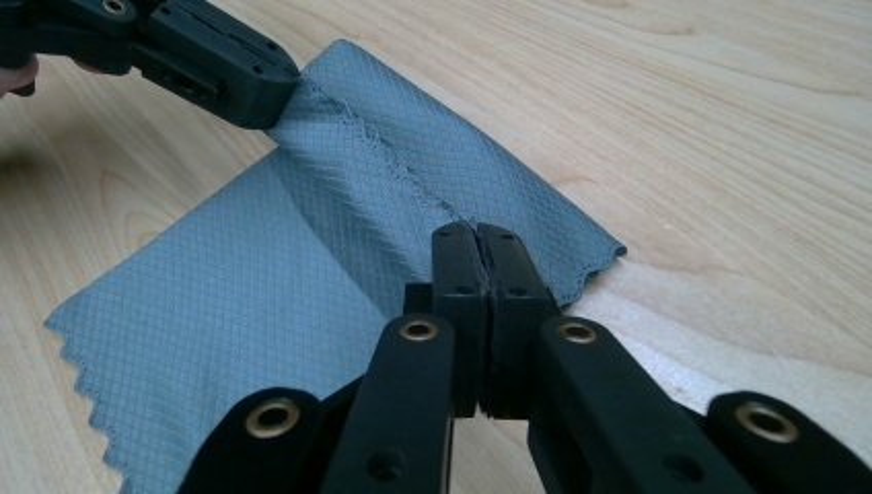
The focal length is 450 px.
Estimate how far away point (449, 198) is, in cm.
12.8
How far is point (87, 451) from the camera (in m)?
0.130
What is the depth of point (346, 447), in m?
0.049
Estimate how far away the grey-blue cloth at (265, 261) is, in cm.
14.8
